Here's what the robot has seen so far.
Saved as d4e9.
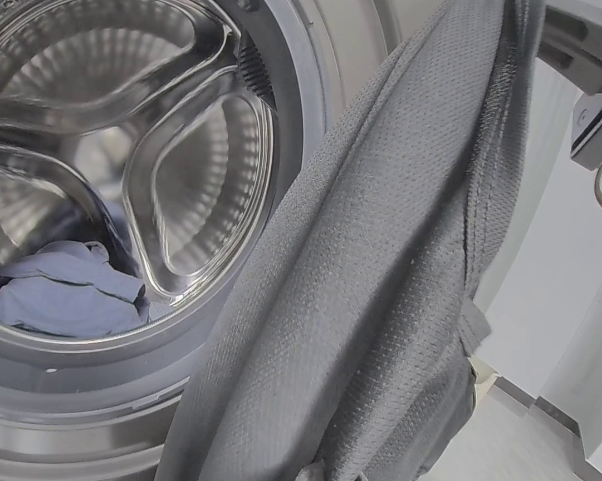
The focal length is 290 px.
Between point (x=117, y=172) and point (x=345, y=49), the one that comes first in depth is point (x=345, y=49).
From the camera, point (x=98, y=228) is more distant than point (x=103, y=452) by 21.6 centimetres.
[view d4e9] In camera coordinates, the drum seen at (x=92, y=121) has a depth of 33.2 centimetres.
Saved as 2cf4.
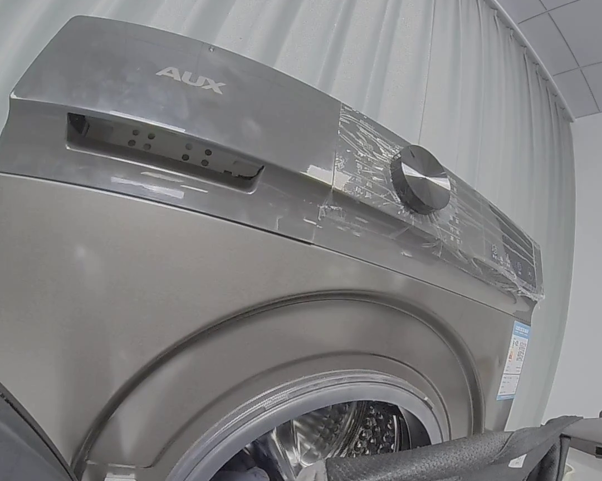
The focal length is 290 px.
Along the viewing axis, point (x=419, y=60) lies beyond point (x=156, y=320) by 96.0 centimetres.
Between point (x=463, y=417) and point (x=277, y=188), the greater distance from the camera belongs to point (x=463, y=417).
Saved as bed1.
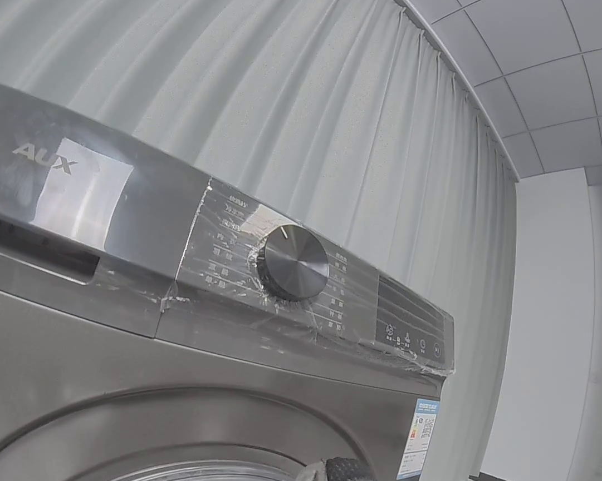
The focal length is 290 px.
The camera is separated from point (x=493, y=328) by 175.7 centimetres.
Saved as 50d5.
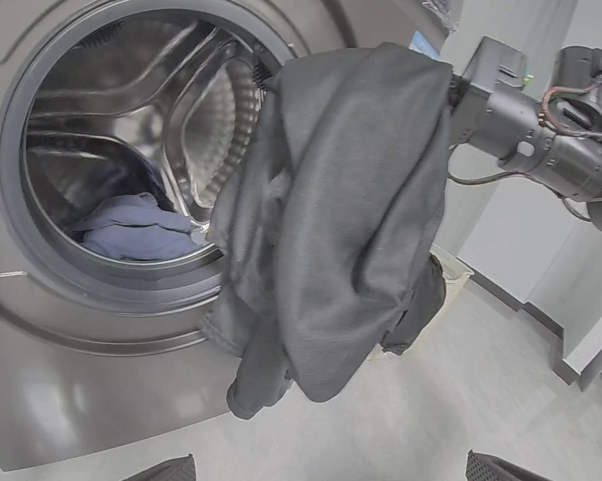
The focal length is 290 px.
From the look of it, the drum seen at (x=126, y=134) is 46.2 centimetres from the camera.
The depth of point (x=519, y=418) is 73.9 centimetres.
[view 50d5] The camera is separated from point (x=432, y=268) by 66.0 centimetres.
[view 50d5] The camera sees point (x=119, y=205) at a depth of 46.9 centimetres.
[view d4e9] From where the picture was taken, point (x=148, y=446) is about 18.2 centimetres away.
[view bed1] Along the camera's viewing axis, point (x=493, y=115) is 218.0 centimetres out.
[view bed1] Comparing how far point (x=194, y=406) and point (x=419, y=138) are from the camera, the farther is point (x=419, y=138).
